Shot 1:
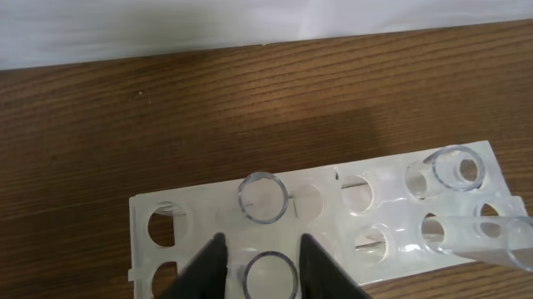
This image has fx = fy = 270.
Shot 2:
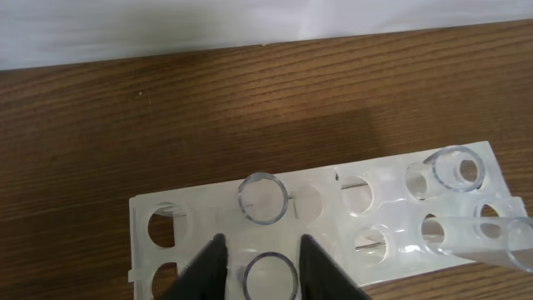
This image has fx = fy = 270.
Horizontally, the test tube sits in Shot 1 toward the right.
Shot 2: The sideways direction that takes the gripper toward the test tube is right.
